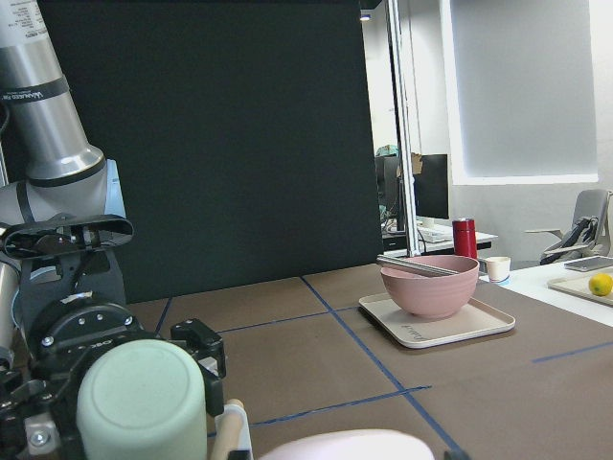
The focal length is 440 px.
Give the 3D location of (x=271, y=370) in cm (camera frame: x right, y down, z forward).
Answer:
(-6.1, 23.9, 74.5)

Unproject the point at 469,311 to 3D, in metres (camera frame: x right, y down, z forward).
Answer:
(0.326, 0.168, 0.891)

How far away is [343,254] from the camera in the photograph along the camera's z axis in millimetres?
1452

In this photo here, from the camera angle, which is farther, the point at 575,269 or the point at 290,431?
the point at 575,269

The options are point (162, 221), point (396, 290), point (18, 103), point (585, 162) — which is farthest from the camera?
point (585, 162)

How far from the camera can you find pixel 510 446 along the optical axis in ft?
1.566

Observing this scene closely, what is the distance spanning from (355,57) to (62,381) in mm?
1354

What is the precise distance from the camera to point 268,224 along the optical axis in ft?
4.541

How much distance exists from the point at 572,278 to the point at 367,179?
2.276 ft

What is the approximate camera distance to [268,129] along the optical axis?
1.363 meters

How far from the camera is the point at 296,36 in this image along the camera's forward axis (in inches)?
53.47

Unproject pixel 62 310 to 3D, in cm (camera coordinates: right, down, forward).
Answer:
(-17.7, 5.9, 32.0)

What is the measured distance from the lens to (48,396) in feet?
0.810

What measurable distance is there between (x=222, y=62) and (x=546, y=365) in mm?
1134

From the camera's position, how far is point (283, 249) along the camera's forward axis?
139.9cm

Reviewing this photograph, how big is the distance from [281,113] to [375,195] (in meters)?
0.407

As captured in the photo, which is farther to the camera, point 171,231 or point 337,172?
point 337,172

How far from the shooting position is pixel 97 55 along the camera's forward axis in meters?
1.238

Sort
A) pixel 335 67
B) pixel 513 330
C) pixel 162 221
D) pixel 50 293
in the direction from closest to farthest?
pixel 50 293, pixel 513 330, pixel 162 221, pixel 335 67

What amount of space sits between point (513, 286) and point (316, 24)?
100.5cm

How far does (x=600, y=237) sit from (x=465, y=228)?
57.41 inches

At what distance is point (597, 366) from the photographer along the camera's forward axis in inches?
24.52

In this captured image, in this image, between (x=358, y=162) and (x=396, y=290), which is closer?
(x=396, y=290)
